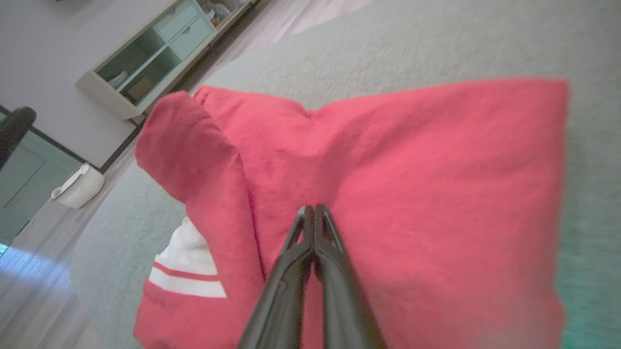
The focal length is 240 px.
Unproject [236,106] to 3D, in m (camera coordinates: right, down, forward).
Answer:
(-0.050, -0.059, 0.159)

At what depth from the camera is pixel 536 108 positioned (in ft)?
0.28

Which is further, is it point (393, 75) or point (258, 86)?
point (258, 86)

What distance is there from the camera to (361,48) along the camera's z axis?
8.41 inches

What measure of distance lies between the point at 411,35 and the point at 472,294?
0.645 ft

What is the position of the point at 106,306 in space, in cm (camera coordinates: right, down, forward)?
(-19.3, 10.6, 21.9)

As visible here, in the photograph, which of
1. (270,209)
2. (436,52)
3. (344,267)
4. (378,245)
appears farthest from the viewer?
(436,52)

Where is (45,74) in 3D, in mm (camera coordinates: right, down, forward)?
(-1669, -753, 1403)

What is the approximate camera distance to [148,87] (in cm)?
175.1

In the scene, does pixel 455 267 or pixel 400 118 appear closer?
pixel 455 267

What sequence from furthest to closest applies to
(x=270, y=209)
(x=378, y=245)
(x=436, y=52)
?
(x=436, y=52), (x=270, y=209), (x=378, y=245)

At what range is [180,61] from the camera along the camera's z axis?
5.941 feet

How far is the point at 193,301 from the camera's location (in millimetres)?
136

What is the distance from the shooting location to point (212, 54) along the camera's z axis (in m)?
2.29

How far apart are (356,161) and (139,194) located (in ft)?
0.98

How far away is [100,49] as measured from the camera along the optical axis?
1600 millimetres

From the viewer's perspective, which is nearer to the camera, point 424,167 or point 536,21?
point 424,167

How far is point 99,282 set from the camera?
0.815 ft

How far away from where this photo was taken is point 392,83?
0.534 ft

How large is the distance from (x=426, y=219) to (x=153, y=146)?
130 millimetres

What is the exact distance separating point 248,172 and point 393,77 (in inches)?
4.75

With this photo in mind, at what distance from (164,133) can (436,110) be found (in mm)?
126

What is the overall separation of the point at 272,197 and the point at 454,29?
17.5 centimetres
